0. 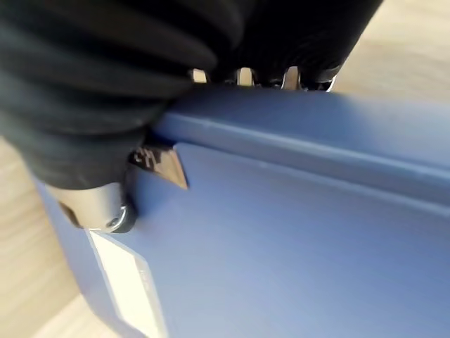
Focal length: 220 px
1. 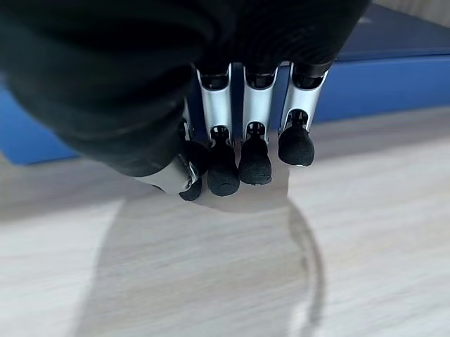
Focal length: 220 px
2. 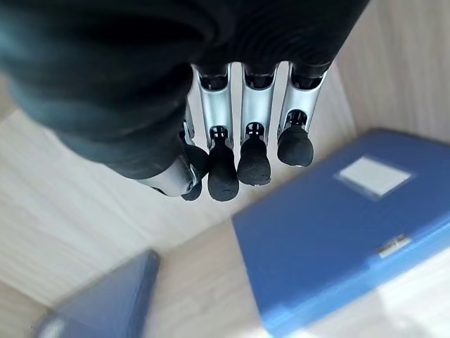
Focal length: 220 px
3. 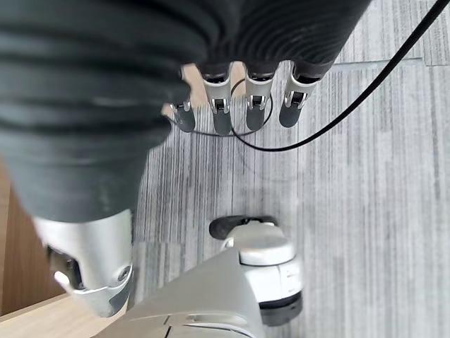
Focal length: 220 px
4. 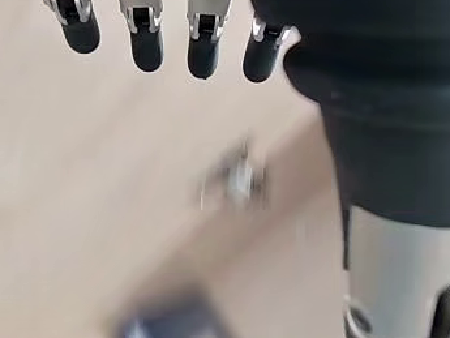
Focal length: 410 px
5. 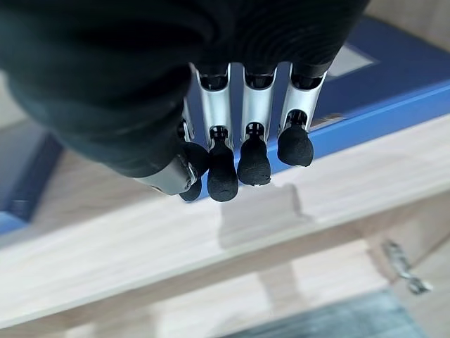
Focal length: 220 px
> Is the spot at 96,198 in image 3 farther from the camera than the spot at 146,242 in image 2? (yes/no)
No.
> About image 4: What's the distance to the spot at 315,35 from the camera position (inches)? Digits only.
2.5
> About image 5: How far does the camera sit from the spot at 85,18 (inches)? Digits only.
1.5
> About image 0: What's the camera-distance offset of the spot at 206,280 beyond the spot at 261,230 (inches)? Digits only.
0.9
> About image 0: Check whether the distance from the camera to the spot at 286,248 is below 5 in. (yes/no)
Yes.
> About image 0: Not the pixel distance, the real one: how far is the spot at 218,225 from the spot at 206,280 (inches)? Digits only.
1.3
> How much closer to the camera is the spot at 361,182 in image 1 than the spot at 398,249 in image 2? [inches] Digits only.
3.4
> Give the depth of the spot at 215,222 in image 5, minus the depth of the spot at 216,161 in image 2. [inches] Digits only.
5.1
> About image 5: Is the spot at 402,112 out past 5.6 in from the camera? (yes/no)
Yes.
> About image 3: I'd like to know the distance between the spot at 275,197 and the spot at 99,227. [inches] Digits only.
22.5
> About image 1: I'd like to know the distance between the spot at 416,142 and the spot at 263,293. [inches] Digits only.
7.1
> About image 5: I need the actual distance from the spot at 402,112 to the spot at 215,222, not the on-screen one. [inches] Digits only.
8.9
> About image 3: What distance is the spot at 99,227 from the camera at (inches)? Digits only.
2.9
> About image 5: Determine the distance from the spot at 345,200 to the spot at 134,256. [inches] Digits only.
9.2
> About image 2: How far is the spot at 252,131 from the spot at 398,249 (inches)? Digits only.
9.6
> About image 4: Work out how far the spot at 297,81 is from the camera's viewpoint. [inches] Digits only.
2.8
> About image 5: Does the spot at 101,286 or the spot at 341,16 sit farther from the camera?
spot at 101,286
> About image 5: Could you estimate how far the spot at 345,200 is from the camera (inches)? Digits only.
8.9
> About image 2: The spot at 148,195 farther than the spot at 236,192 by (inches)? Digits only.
14.5
